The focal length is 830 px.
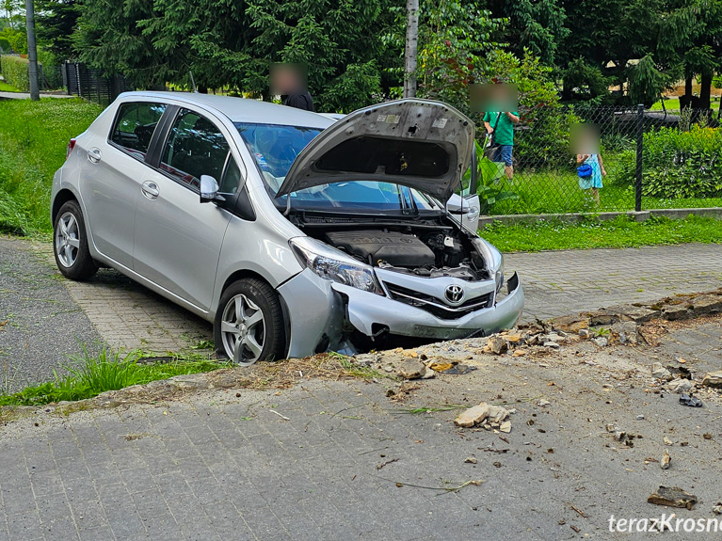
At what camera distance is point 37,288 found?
7205mm

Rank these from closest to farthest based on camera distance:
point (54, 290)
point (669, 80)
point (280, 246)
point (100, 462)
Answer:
point (100, 462) → point (280, 246) → point (54, 290) → point (669, 80)

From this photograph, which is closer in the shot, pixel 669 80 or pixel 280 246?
pixel 280 246

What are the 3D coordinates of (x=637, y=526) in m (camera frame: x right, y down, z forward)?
(1.08, 1.00, 3.26)

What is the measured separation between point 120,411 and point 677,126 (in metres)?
15.2

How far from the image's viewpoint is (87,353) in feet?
17.6

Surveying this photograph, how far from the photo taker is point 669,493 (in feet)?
11.4

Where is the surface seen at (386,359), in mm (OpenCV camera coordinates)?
(156, 550, 5114)

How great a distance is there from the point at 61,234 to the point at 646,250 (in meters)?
7.40

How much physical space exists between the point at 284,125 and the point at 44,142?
1493cm

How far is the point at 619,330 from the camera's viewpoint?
590 cm

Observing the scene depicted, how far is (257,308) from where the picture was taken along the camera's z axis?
531 cm

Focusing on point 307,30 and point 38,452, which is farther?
point 307,30

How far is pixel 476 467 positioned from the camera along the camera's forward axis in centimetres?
374

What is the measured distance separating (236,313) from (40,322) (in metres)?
1.75

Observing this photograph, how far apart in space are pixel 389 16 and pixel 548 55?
7.15 m

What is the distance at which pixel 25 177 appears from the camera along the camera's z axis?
14292 mm

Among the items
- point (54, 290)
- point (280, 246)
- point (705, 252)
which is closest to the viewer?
point (280, 246)

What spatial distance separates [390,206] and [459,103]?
6.67m

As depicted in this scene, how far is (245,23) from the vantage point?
18354 mm

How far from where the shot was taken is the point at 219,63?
59.5 feet

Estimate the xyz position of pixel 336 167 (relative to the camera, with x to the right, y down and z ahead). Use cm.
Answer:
(-17, -72, 581)

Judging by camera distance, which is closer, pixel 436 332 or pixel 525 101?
pixel 436 332
